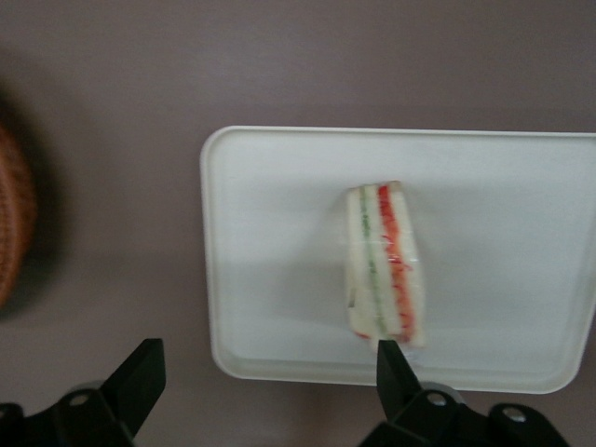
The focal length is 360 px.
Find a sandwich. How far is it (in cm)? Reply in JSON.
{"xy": [386, 264], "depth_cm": 29.6}
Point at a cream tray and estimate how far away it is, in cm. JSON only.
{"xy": [279, 278], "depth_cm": 37.0}
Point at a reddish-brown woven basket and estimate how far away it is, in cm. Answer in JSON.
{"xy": [15, 223], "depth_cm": 30.5}
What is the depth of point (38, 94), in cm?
33.4
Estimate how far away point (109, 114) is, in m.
0.335
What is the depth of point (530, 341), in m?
0.370
